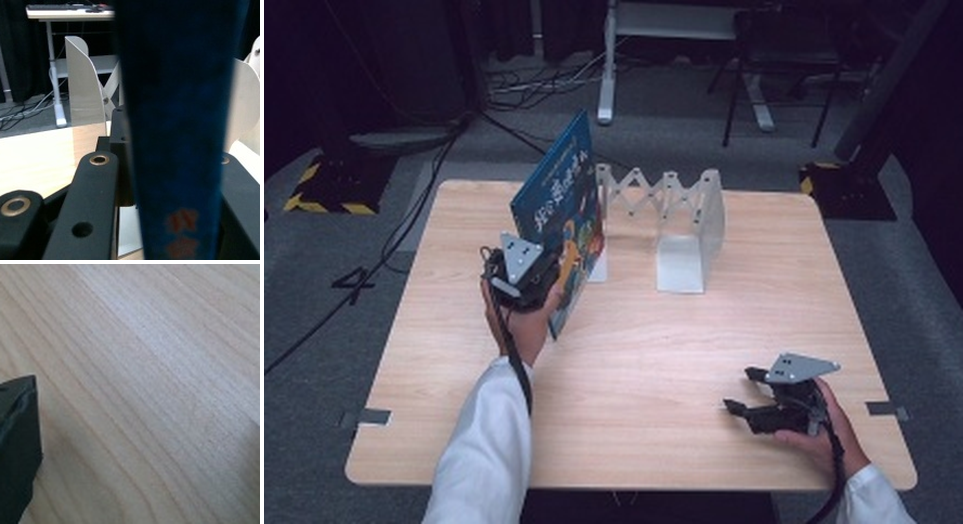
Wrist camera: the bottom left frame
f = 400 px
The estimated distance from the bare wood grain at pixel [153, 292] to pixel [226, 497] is 7 centimetres.
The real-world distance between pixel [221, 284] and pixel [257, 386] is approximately 4 centimetres.
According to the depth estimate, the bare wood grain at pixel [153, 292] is 13 centimetres from the camera.
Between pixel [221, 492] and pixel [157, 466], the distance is 2 centimetres.
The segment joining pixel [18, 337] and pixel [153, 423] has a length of 5 centimetres.
